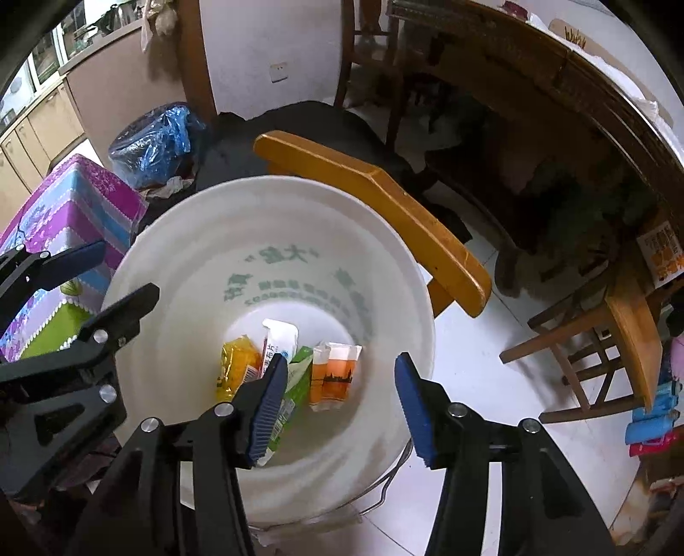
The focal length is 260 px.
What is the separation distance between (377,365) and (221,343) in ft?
0.687

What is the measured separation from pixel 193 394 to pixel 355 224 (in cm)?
25.5

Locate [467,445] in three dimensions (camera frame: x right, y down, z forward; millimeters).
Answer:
(36, 45, 61)

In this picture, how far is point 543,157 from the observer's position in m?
0.540

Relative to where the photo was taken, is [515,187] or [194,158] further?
[194,158]

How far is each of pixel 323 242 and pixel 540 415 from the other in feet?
3.002

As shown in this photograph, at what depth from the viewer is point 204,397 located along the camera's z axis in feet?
0.903

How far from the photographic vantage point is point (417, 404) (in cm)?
8.6

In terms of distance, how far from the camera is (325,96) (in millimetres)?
1116

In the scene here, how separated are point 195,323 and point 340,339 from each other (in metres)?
0.199

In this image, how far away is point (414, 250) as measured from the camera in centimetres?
21.0

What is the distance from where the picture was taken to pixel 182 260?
0.220m

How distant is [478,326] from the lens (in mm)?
778

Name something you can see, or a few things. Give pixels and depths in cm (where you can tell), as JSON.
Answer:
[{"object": "yellow bag", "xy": [235, 368], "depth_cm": 30.6}, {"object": "white pack", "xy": [278, 338], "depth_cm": 35.4}, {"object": "tablecloth", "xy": [73, 205]}, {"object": "orange-and-white cup", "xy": [336, 377], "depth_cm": 32.6}, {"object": "green carton", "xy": [297, 381], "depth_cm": 28.6}, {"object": "blue bag", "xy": [150, 146], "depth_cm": 61.3}]

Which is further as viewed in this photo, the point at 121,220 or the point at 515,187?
the point at 515,187

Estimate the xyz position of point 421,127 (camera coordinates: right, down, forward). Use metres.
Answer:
(0.445, -0.923, 1.220)

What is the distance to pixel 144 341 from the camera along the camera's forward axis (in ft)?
0.616

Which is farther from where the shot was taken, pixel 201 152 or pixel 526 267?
pixel 526 267
